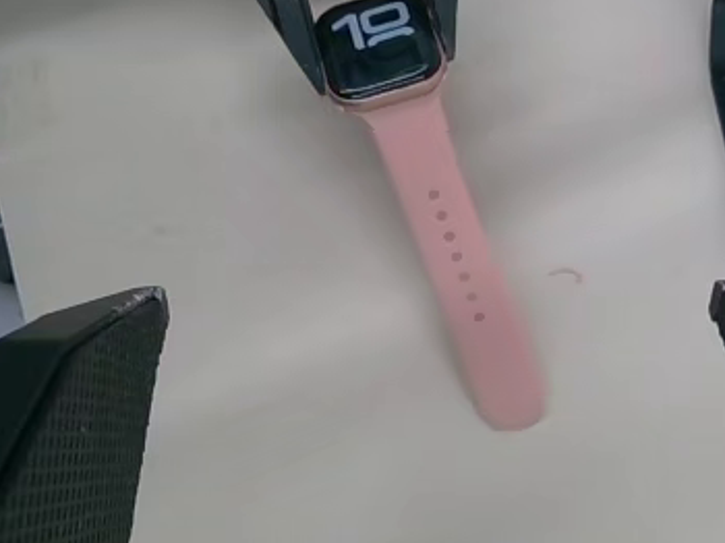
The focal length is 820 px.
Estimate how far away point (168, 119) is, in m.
0.31
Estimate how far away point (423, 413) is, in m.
0.24
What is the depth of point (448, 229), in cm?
25.8
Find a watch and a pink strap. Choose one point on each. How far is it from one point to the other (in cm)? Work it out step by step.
Watch: pixel (384, 63), depth: about 23.5 cm
Pink strap: pixel (411, 131), depth: about 24.6 cm
Offset in the image plane: about 2.0 cm
Depth offset = 24.6 - 23.5 = 1.1 cm
Distance = sqrt(offset in the image plane^2 + depth offset^2) = sqrt(2.0^2 + 1.1^2) = 2.3 cm
